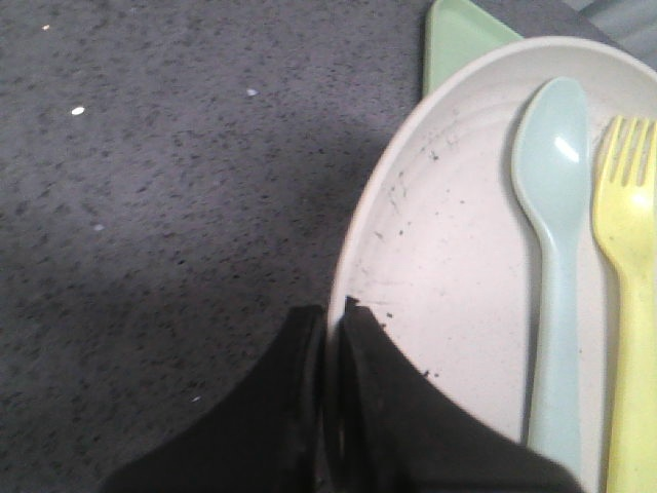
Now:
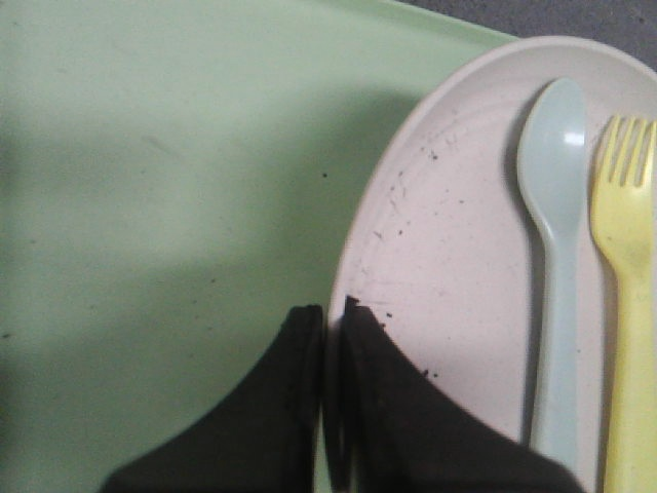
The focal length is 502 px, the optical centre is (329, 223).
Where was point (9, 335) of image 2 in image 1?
hidden
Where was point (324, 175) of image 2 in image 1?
hidden
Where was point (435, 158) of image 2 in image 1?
moved
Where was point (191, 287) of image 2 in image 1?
hidden
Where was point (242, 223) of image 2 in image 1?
hidden
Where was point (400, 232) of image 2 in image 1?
moved
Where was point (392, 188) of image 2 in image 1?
moved
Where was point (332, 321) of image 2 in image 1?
on the gripper
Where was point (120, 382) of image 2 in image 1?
hidden
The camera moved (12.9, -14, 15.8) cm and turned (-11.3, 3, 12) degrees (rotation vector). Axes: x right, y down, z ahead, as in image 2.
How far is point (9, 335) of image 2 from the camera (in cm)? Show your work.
Same point in image 1: hidden, so can't triangulate
Estimated depth ≈ 15.2 cm
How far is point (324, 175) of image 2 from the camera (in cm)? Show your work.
Same point in image 1: hidden, so can't triangulate
Estimated depth ≈ 22.4 cm
